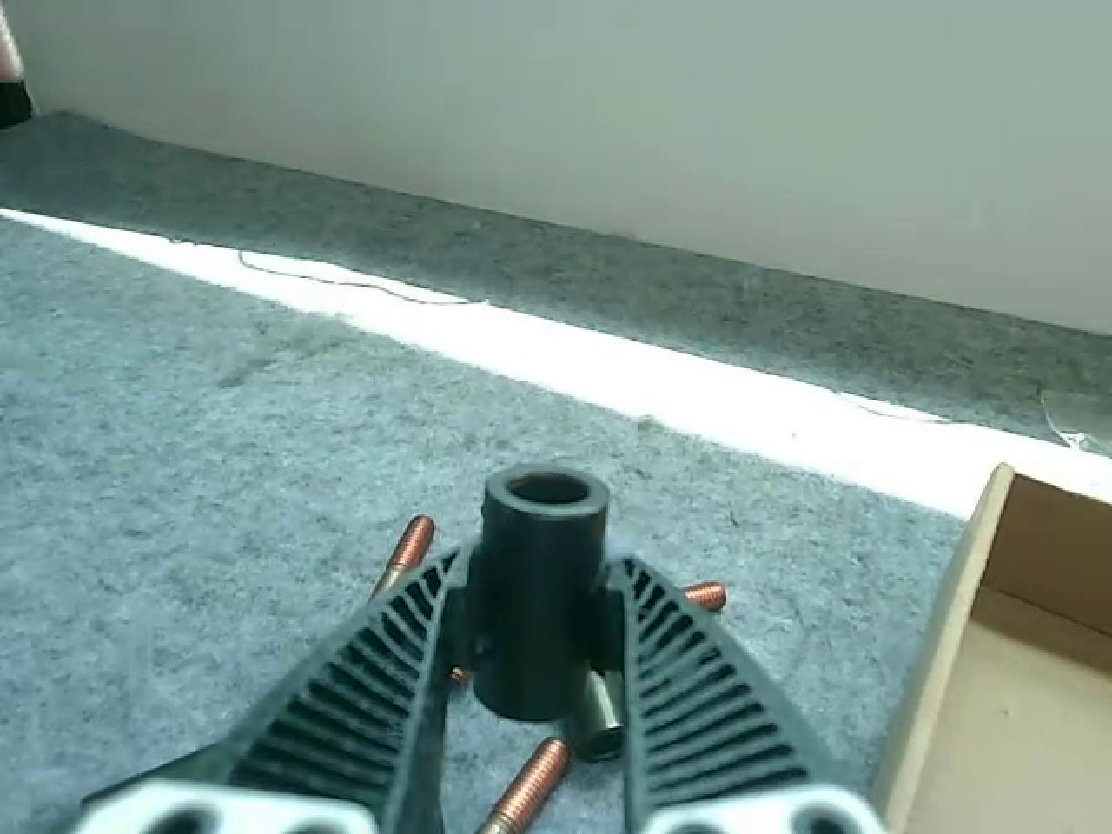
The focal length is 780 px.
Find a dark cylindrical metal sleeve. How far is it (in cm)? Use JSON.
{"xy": [539, 551], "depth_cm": 11.4}
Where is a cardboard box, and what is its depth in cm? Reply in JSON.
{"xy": [1001, 730], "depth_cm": 22.9}
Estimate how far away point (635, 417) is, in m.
0.347
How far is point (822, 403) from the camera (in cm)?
35.8
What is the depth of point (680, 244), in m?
0.483
